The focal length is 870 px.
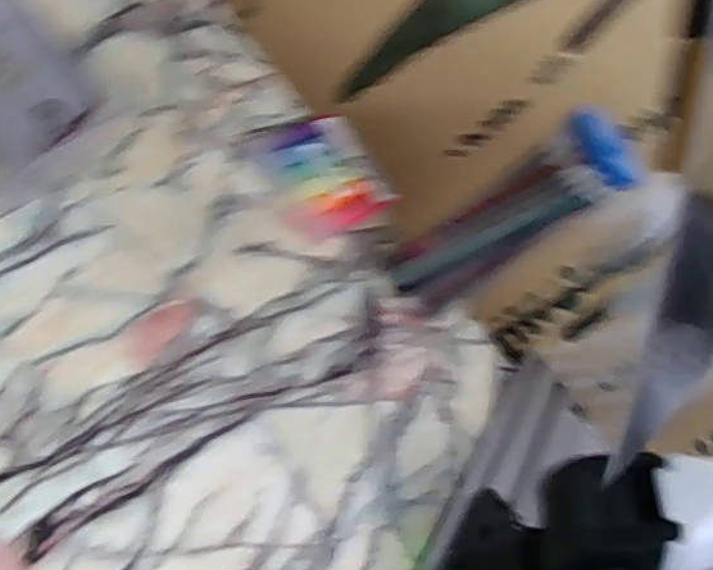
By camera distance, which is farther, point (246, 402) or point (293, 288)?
point (293, 288)

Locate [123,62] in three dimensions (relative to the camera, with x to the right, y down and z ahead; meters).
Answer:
(-0.167, -0.156, 0.579)

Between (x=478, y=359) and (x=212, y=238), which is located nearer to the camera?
(x=212, y=238)

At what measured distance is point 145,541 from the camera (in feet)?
1.278

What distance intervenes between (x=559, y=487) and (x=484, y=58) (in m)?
0.394

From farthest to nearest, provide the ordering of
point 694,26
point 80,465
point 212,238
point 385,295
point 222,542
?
point 385,295 > point 212,238 > point 222,542 > point 80,465 > point 694,26

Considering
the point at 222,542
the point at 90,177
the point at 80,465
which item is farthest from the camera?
the point at 90,177

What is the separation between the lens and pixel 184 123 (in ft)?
1.941

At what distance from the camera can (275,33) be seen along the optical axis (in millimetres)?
772

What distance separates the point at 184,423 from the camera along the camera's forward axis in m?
0.449

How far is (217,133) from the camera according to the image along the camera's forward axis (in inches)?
24.20

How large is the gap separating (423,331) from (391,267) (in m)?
0.058

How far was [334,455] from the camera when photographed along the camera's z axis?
1.704 ft

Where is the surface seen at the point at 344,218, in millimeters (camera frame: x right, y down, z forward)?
(-10, -51, 652)

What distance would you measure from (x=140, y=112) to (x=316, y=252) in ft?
0.531

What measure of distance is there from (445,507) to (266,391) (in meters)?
0.155

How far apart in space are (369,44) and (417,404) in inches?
12.90

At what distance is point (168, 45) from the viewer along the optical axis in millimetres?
631

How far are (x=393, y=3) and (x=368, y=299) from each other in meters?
0.268

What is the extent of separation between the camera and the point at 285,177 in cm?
64.1

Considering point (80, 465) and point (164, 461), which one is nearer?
point (80, 465)

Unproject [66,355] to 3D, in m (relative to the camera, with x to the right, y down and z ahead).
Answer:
(-0.148, 0.037, 0.417)

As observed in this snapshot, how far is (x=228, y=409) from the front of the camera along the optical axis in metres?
0.479
